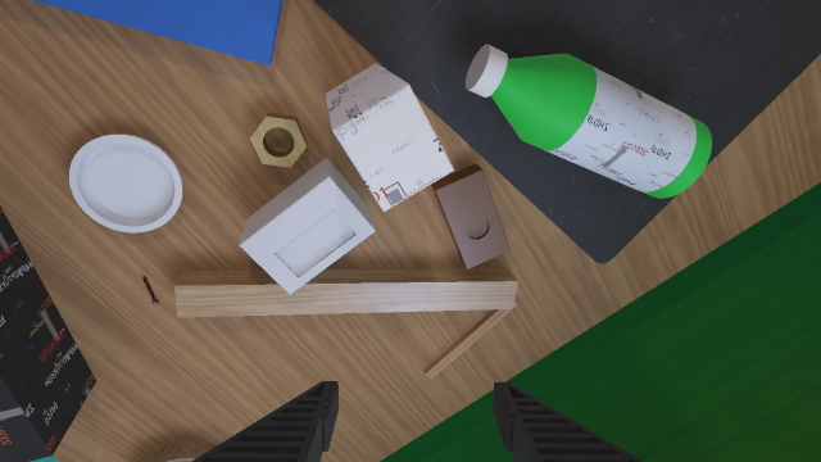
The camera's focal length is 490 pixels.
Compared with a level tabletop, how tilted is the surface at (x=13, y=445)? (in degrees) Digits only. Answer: 0
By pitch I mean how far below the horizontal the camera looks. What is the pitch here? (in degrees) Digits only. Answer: 65
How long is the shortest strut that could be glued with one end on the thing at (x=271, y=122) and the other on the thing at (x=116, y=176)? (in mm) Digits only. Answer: 54
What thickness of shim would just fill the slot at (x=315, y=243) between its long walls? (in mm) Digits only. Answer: 25
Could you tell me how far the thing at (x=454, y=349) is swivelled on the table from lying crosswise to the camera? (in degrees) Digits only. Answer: 43
